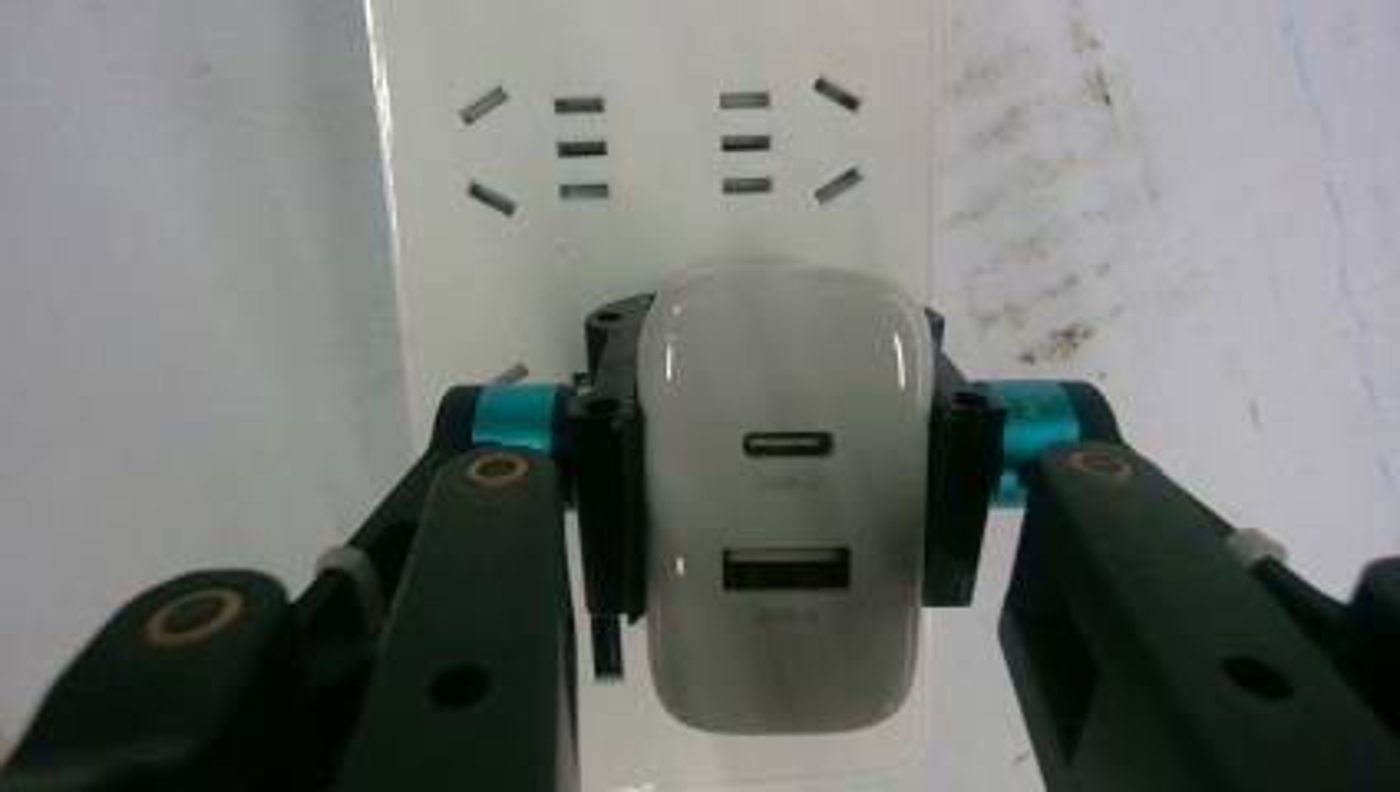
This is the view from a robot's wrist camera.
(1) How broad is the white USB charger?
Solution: About 0.033 m.
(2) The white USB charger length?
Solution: 0.057 m or so.
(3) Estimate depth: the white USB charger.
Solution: I'd say 0.083 m.
